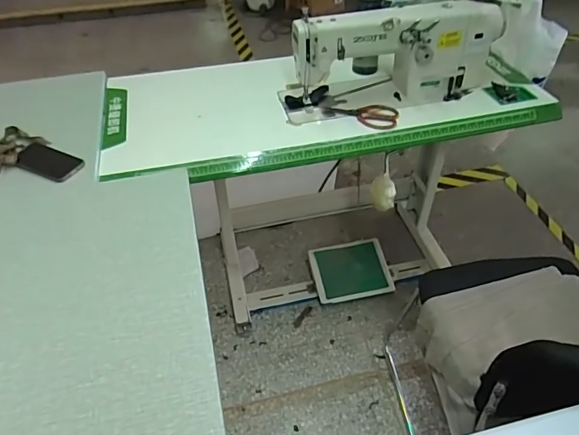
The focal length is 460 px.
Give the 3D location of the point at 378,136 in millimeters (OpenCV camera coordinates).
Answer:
(218, -197, 1123)

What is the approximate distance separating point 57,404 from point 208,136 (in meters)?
0.702

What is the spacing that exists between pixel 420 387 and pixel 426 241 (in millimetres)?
569

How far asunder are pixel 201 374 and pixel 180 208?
36.2 cm

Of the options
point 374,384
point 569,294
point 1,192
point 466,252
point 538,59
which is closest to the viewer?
point 1,192

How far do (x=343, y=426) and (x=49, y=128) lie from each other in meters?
1.131

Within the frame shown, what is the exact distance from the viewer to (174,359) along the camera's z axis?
27.05 inches

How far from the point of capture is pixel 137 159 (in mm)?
1077

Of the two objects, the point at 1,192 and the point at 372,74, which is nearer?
the point at 1,192

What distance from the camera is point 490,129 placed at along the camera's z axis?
1195 millimetres

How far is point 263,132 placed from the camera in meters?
1.148

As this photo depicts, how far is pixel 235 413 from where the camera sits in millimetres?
1361

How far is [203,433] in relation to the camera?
608mm

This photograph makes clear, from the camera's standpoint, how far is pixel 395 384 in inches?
54.97

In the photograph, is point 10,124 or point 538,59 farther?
point 538,59

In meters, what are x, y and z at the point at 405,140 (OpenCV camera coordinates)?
(0.287, -0.191, 1.138)

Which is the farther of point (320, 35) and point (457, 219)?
point (457, 219)

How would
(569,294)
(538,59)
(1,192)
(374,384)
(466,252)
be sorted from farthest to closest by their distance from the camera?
(466,252)
(374,384)
(538,59)
(569,294)
(1,192)

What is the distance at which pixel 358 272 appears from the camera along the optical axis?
1.669 m

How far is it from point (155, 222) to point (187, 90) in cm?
55.8

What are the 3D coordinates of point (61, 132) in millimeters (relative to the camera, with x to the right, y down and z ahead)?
(-555, -206, 1116)

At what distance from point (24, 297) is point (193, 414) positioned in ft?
1.232

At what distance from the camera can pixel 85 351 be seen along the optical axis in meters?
0.692
